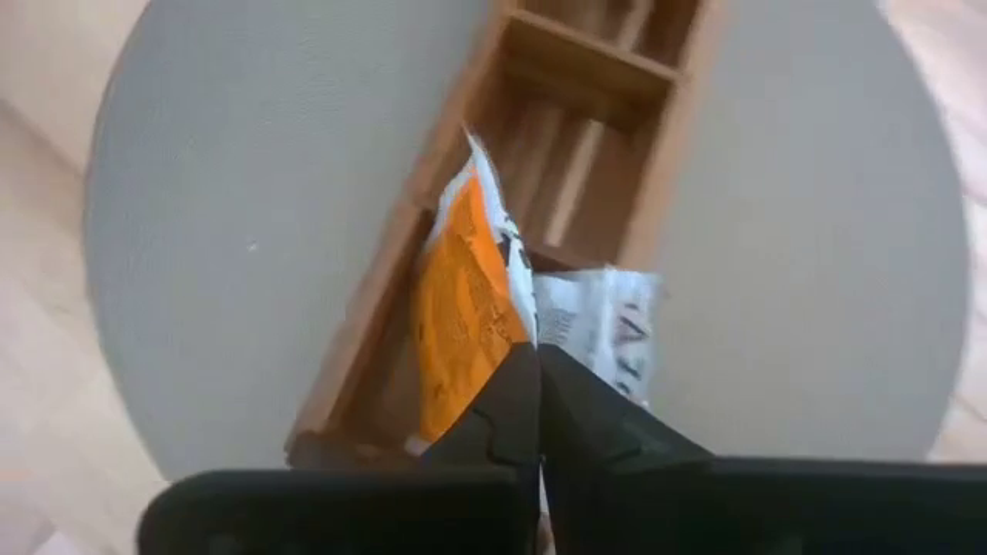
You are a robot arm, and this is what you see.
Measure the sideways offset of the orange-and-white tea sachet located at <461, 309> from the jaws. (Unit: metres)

Left 0.018 metres

